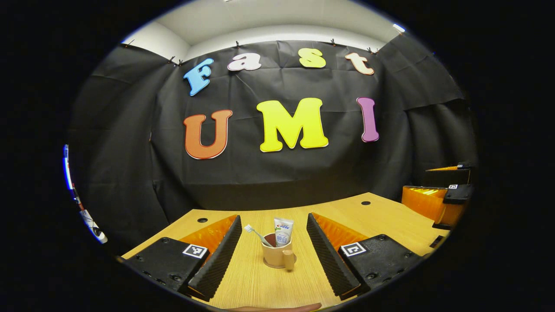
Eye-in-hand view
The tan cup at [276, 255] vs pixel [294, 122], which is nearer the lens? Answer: The closer one is the tan cup at [276, 255].
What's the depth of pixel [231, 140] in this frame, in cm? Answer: 64.5 centimeters, roughly.
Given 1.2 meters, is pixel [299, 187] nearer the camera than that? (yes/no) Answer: Yes.
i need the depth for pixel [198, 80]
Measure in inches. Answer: Pixel [198, 80] sits about 24.9 inches away.
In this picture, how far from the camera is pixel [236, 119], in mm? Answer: Somewhere near 651 millimeters.
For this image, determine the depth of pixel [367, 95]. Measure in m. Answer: Roughly 0.617 meters from the viewpoint.
